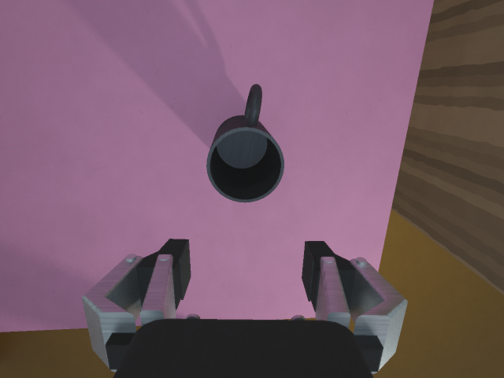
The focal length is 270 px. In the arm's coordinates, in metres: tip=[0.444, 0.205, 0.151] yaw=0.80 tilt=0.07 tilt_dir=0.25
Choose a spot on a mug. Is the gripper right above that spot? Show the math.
Mug: at (245, 155)
Going straight down, the gripper lands at: (238, 160)
Offset right in the image ~ 0.008 m
Offset up in the image ~ 0.006 m
Image right, in the arm's axes = (cos(yaw), sin(yaw)) = (cos(0.80), sin(0.80)) = (0.697, 0.717)
Image up, in the arm's axes = (-sin(yaw), cos(yaw)) = (-0.717, 0.697)
Move = offset right * image right + offset up * image up = 0.008 * (0.697, 0.717) + 0.006 * (-0.717, 0.697) = (0.001, 0.010) m
Target = tip + move = (0.444, 0.205) + (0.001, 0.010) = (0.445, 0.215) m
Distance to move = sqrt(0.001**2 + 0.010**2) = 0.010 m
Lined up (within 0.02 m)? 0.010 < 0.02, so yes
